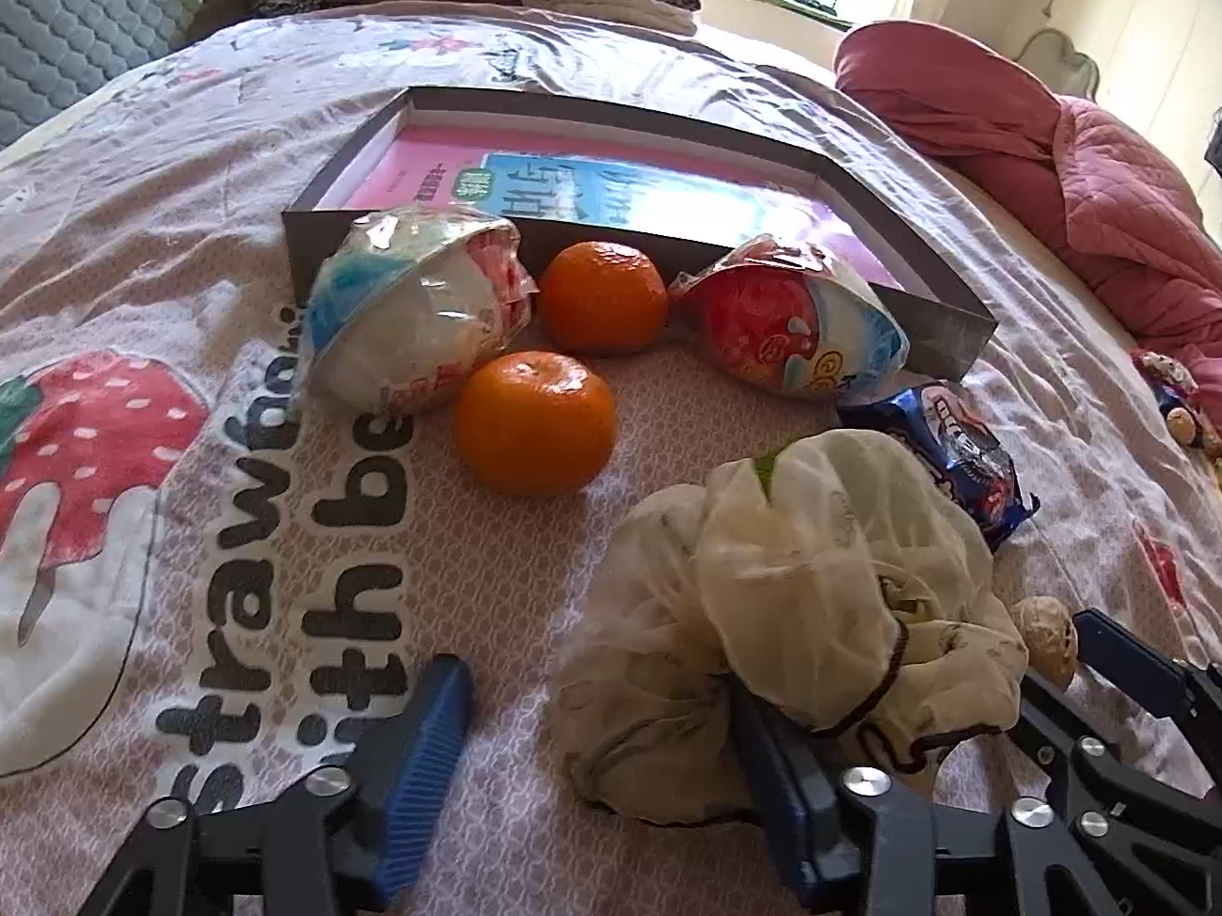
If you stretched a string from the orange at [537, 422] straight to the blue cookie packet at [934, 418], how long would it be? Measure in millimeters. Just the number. 124
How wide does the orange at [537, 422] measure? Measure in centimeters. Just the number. 3.7
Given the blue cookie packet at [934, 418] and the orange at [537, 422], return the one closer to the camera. orange
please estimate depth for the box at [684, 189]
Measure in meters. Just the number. 0.297
